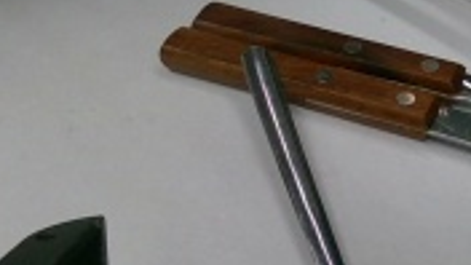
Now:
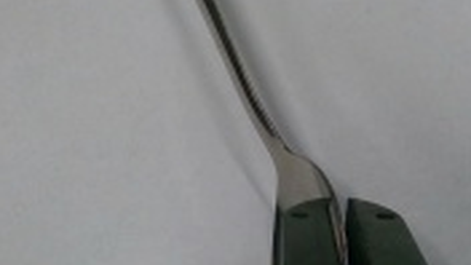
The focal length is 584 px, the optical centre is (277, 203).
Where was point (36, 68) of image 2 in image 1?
out of view
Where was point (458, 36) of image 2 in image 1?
out of view
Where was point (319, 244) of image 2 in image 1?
on the gripper
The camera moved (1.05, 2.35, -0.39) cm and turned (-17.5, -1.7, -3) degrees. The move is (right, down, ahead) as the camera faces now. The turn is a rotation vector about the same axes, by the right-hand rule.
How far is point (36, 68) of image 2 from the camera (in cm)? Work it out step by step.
Same point in image 1: out of view, so can't triangulate
Estimated depth: about 15.2 cm
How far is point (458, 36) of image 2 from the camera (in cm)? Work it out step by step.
Same point in image 1: out of view, so can't triangulate
Estimated depth: about 14.4 cm
